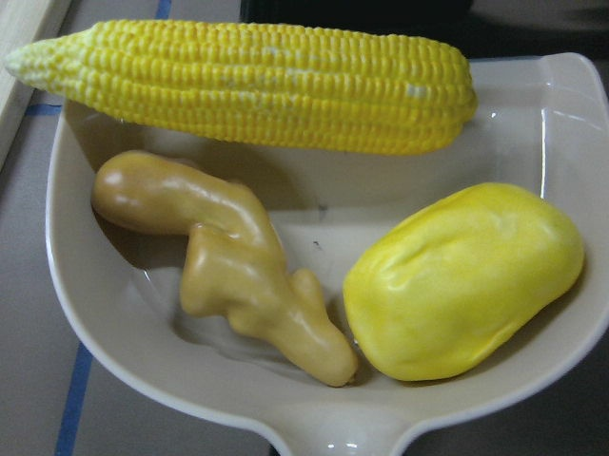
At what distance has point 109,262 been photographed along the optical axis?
0.628ft

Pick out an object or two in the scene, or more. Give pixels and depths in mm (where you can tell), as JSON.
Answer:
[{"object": "ginger", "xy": [228, 275], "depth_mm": 172}, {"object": "pan", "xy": [143, 361]}, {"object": "corn", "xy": [266, 85], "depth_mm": 173}]

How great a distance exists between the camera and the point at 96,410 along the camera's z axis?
0.229m

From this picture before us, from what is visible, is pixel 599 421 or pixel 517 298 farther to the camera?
pixel 599 421

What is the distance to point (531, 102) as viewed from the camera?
0.719 ft

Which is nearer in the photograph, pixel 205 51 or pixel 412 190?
pixel 205 51

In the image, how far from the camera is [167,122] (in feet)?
0.599

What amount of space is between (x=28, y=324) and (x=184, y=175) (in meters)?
0.141

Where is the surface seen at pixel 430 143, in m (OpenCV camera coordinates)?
(0.055, -0.038, 0.193)

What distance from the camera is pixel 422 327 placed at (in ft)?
0.511

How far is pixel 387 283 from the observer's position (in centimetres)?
15.9

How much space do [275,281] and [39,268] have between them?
16.6 cm

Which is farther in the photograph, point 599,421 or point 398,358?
point 599,421

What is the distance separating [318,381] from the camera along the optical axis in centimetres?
18.1

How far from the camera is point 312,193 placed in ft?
0.740

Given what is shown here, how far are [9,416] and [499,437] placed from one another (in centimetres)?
24.8

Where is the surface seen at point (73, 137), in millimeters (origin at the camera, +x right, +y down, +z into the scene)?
(-100, -41, 192)

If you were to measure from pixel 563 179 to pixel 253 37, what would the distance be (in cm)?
15.3
